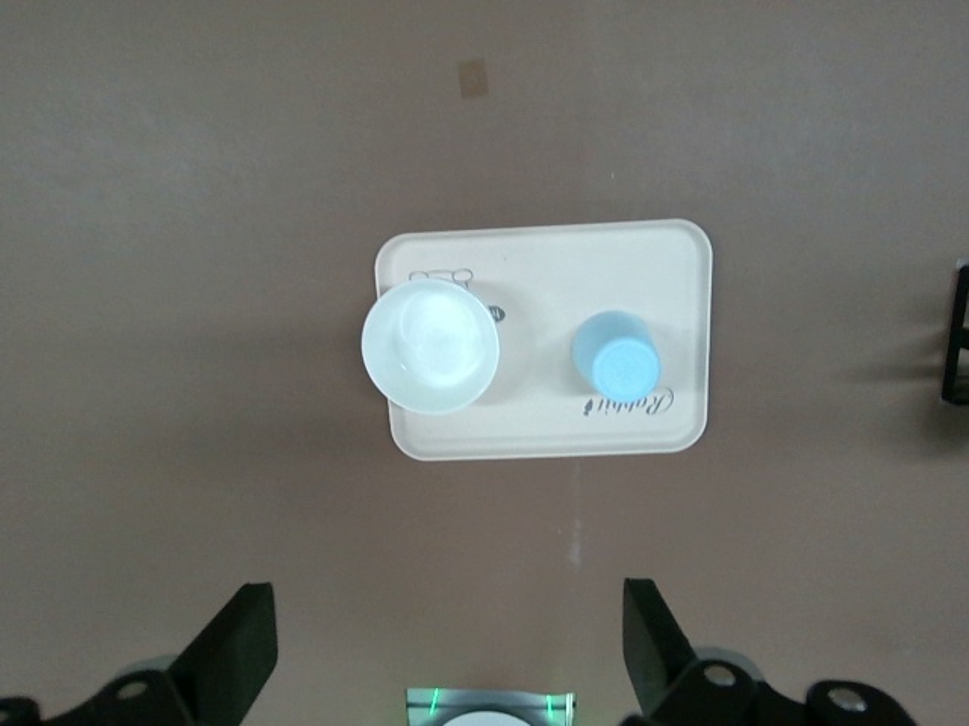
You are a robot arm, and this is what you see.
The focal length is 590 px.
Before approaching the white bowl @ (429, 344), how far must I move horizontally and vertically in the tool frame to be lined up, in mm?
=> It's 46 millimetres left and 52 millimetres up.
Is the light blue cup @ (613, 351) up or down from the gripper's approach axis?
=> Go up.
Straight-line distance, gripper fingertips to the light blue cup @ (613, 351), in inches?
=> 13.1 inches.
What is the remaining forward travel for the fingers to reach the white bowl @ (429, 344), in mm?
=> About 389 millimetres along the axis.
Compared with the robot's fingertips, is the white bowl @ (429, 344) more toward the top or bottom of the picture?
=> The white bowl @ (429, 344) is closer to the top edge than the robot's fingertips.
